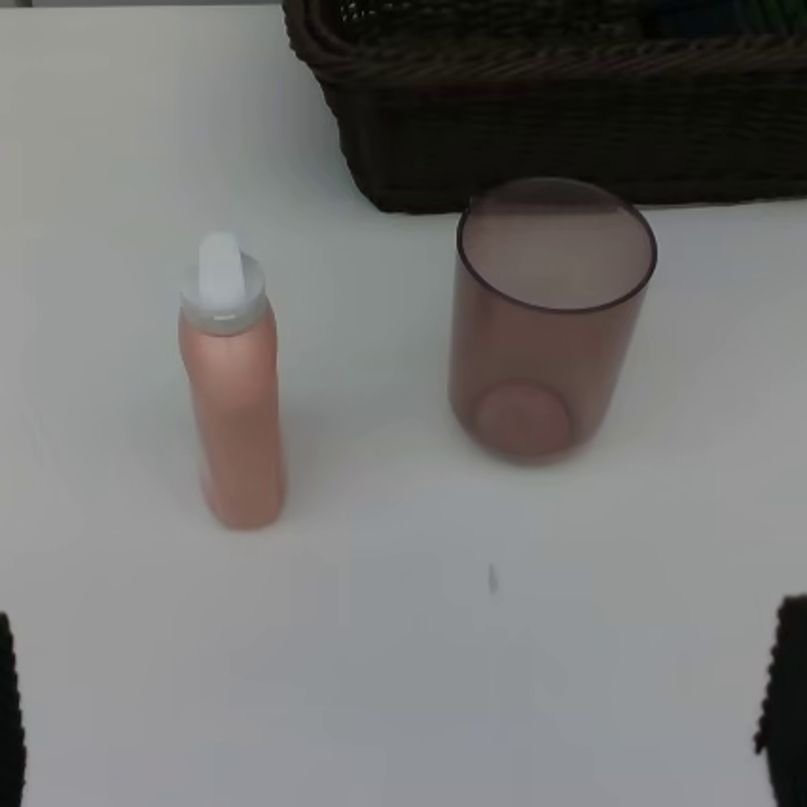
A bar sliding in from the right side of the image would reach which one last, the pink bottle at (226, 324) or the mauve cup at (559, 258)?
the pink bottle

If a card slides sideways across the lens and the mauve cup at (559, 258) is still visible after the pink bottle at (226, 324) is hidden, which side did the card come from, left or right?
left

